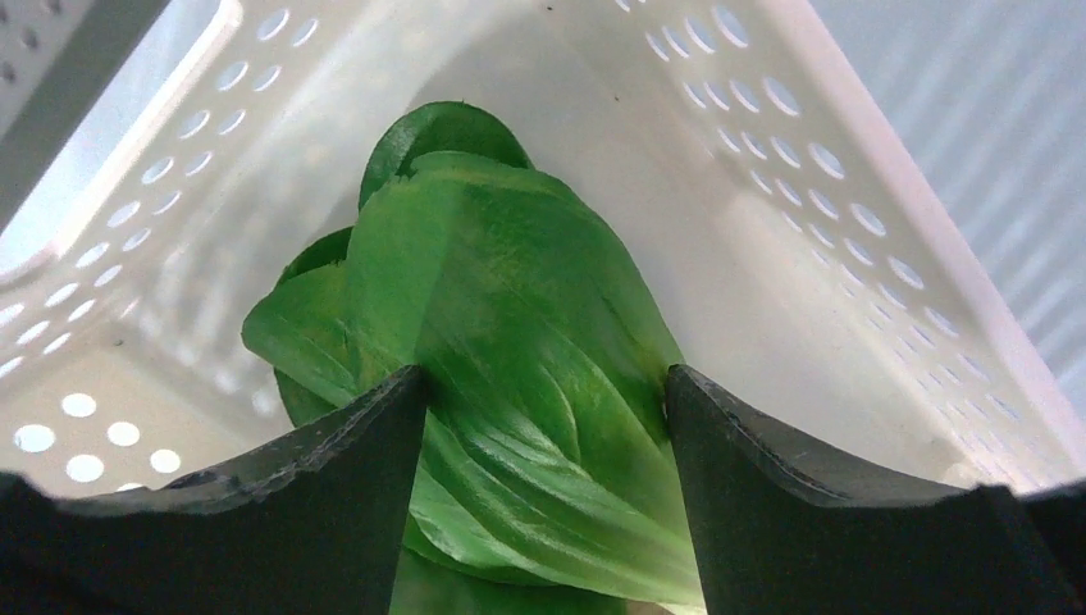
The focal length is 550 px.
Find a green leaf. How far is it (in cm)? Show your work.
Position in the image: (446, 127)
Edge pixels: (369, 161), (508, 129)
Apparent size = √((508 - 369)² + (161 - 129)²) = 143 px
Actual size ≈ 3.8 cm
Depth = focal length × actual size / apparent size = 550 × 3.8 / 143 = 14.6 cm
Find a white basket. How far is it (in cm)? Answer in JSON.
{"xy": [827, 297], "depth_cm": 18.5}
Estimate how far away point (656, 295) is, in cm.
18.1
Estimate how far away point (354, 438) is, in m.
0.09
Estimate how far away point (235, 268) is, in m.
0.17
